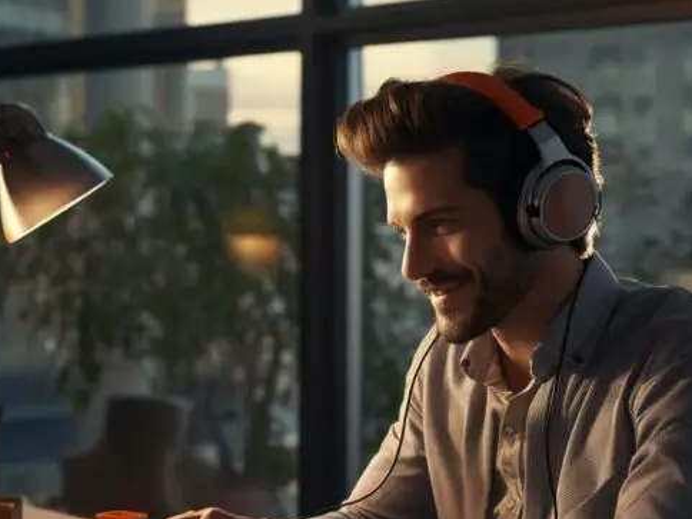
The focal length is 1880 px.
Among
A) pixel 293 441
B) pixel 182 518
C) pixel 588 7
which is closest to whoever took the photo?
pixel 182 518

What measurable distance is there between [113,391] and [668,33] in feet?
7.13

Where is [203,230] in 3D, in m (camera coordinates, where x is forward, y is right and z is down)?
(5.13, -0.39, -0.08)

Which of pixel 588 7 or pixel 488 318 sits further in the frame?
pixel 588 7

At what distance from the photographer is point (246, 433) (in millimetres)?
5009

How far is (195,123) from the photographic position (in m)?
5.16

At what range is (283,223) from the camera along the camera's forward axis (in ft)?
16.0

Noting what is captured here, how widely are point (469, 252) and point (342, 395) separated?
238 centimetres

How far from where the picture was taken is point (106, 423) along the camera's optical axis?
5.45m

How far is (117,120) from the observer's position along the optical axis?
540 cm

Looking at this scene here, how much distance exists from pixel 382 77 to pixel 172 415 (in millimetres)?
1238

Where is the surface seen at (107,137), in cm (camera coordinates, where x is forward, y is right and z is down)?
(542, -69, -35)

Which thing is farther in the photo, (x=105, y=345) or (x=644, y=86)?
(x=105, y=345)

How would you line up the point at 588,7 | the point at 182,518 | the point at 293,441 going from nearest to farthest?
the point at 182,518, the point at 588,7, the point at 293,441

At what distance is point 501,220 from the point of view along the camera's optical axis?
92.4 inches

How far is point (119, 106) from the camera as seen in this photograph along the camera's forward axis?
543 cm

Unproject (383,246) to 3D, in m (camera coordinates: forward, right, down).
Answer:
(4.66, 0.09, -0.03)

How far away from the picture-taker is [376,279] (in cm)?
468

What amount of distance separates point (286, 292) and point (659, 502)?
9.40ft

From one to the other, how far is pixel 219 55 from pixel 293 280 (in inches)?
25.8

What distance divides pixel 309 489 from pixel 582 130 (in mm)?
2401

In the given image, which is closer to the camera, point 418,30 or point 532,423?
point 532,423

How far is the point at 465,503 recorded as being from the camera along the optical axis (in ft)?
8.14
